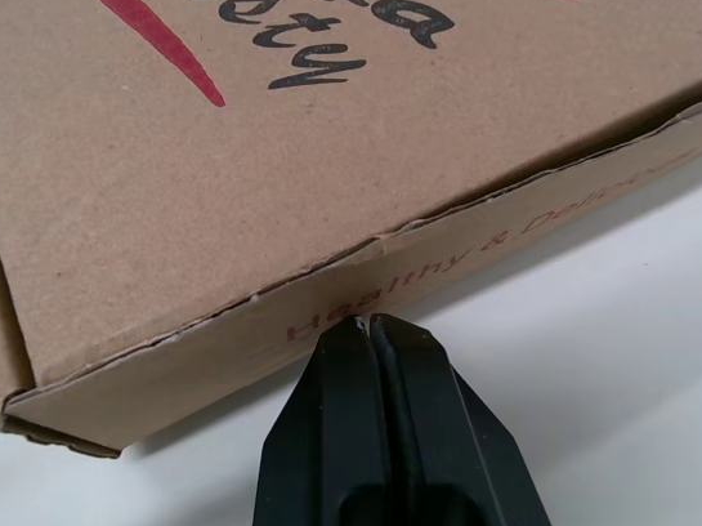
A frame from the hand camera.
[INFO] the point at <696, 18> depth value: 4.1 inches.
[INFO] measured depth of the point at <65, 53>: 3.8 inches.
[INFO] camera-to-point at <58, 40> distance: 3.9 inches.
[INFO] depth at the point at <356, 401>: 2.6 inches.
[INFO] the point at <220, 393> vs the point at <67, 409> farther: The point at <220, 393>.
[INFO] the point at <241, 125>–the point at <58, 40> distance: 1.8 inches.
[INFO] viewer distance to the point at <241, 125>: 3.4 inches.
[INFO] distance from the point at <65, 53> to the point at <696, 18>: 4.9 inches.
